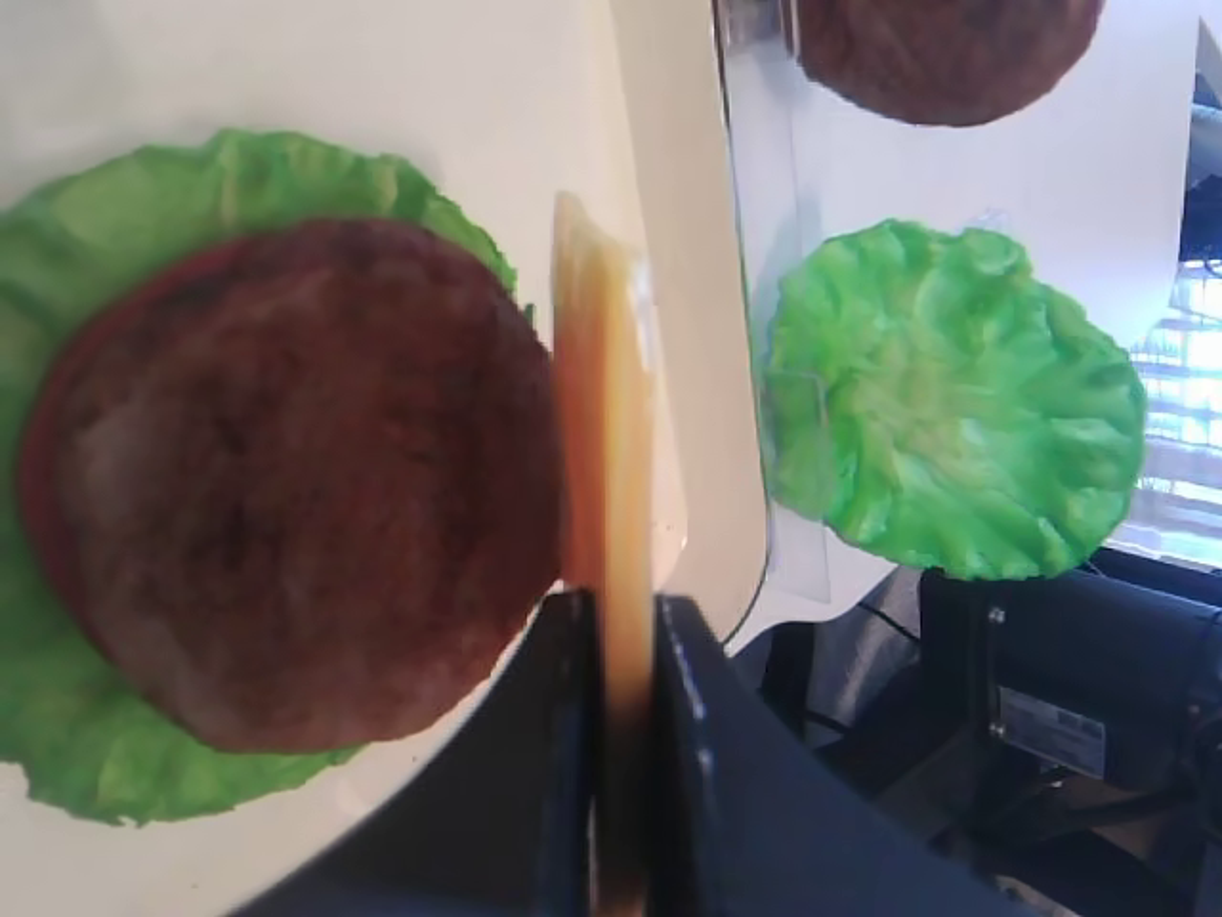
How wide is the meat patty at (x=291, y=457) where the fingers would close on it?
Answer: approx. 83 millimetres
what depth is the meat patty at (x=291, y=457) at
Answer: approx. 142 millimetres
